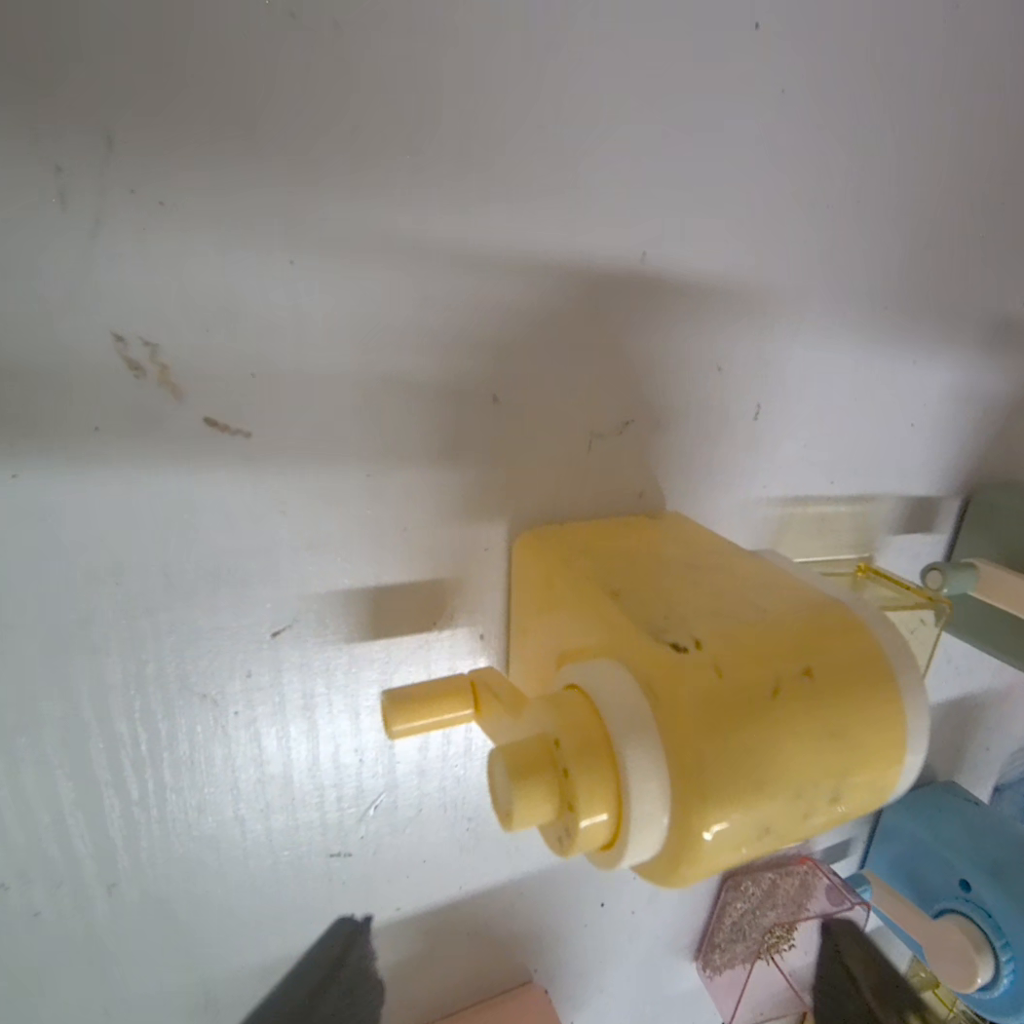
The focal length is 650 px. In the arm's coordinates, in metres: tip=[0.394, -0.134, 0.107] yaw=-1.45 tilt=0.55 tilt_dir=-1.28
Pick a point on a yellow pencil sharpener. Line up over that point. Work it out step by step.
Yellow pencil sharpener: at (716, 700)
Going straight down, the gripper lands at: (417, 677)
Error right in the image ≈ 0.031 m
Error up in the image ≈ 0.024 m, ignoring height (the point only appears below the landing spot because of the viewpoint)
Image right, in the arm's axes = (cos(yaw), sin(yaw)) = (cos(-1.45), sin(-1.45)) = (0.121, -0.993)
Image up, in the arm's axes = (-sin(yaw), cos(yaw)) = (0.993, 0.121)
Move = error right × image right + error up × image up = 0.031 × (0.121, -0.993) + 0.024 × (0.993, 0.121) = (0.028, -0.028) m
New position = tip + move = (0.394, -0.134) + (0.028, -0.028) = (0.422, -0.162) m
Distance to move = √(0.028² + (-0.028)²) = 0.040 m
Lined up before the move (within 0.02 m)? 0.040 ≥ 0.02, so no
